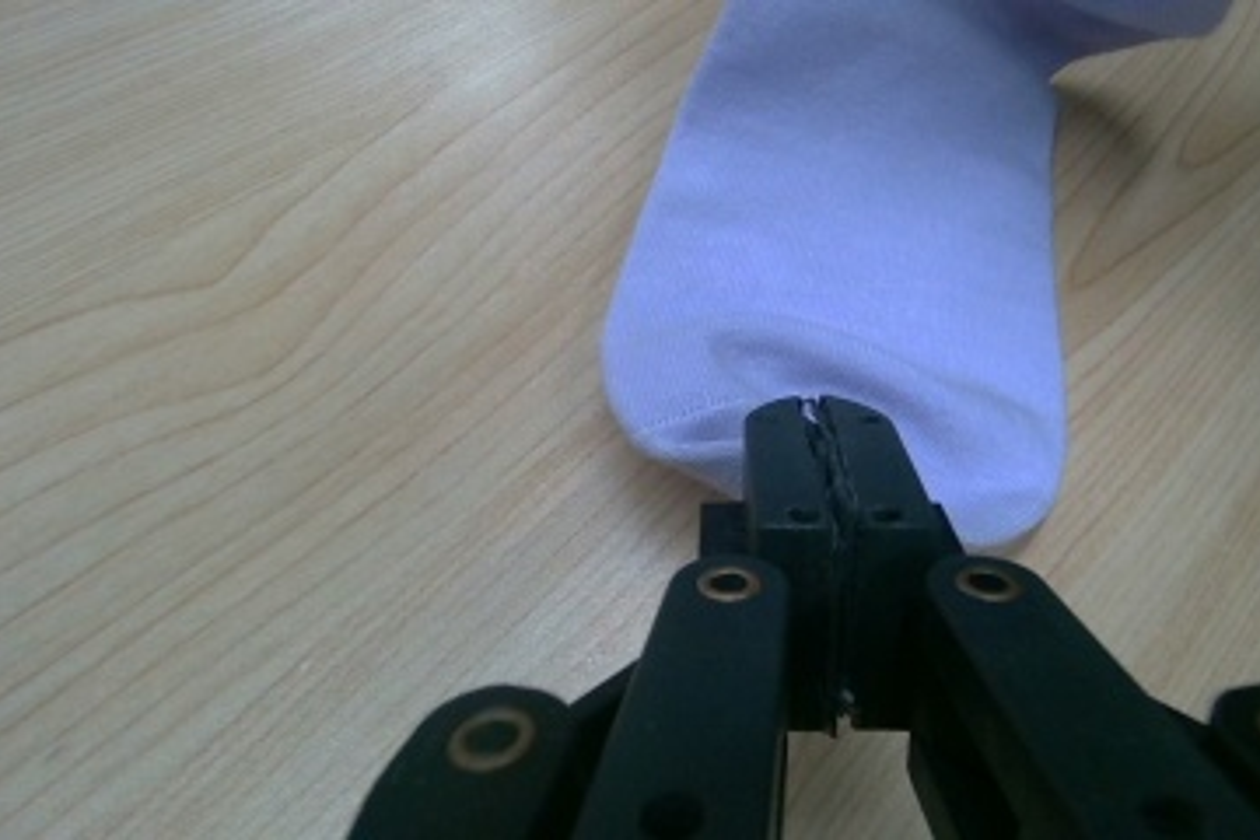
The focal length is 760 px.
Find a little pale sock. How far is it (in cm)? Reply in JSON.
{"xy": [838, 271], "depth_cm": 14.2}
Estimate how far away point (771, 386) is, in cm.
11.6
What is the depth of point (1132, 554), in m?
0.13
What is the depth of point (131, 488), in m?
0.12
